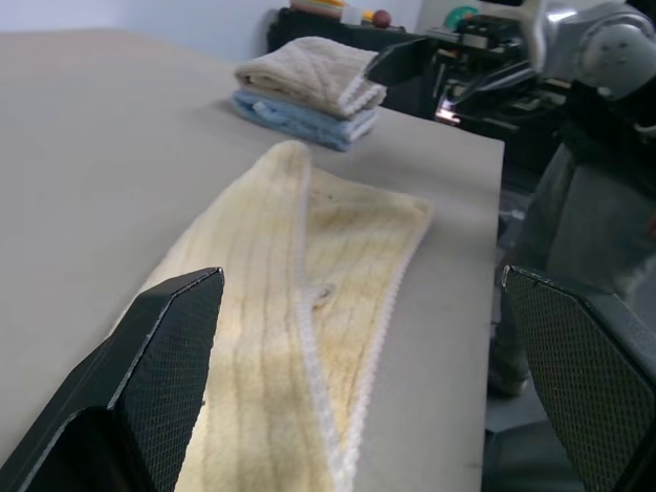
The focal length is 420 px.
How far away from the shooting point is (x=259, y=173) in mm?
376

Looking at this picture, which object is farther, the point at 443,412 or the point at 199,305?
the point at 443,412

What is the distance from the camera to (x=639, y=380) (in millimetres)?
59

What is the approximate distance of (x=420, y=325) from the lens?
0.256m

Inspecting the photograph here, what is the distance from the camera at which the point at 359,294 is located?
0.258 meters

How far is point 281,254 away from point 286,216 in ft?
0.183

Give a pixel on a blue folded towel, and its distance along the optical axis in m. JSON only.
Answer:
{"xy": [297, 116], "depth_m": 0.490}

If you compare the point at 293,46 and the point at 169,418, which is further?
the point at 293,46

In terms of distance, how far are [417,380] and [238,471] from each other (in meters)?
0.104

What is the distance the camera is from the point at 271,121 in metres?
0.503

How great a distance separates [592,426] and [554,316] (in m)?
0.020

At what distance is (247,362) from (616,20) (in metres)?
0.356

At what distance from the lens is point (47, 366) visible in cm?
18.2

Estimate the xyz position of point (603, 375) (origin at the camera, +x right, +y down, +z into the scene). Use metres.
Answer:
(0.045, 0.021, 0.067)

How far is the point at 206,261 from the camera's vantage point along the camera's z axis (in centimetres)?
25.6

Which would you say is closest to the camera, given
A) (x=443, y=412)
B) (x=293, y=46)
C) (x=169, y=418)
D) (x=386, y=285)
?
(x=169, y=418)

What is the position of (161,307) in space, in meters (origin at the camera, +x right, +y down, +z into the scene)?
(-0.029, 0.011, 0.072)

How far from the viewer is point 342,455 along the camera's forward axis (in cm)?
17.3
